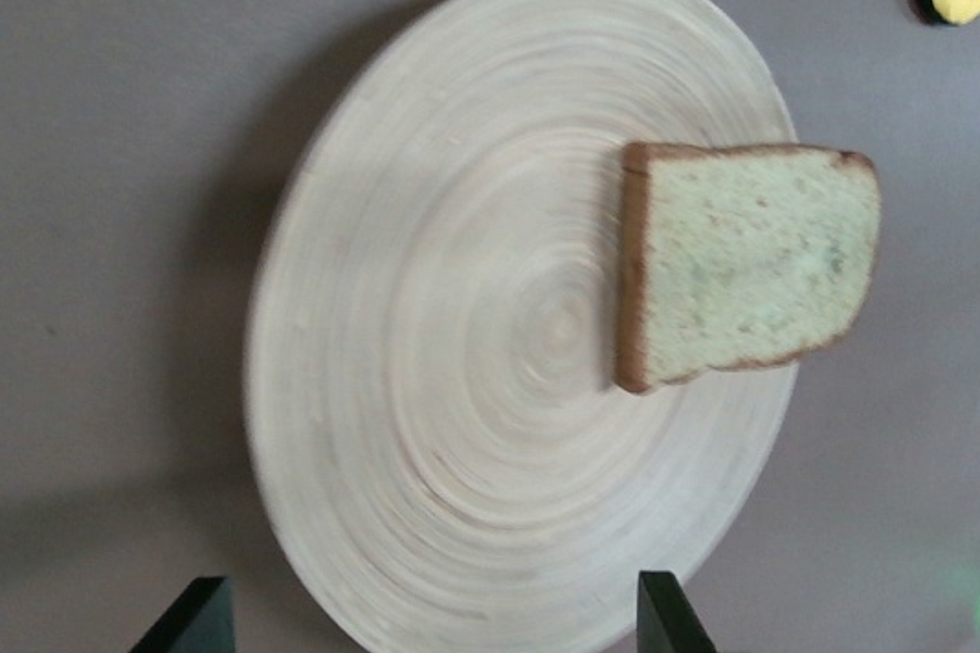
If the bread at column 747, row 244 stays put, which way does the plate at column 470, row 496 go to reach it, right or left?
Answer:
Right
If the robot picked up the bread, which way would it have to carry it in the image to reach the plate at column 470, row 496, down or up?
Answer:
Down
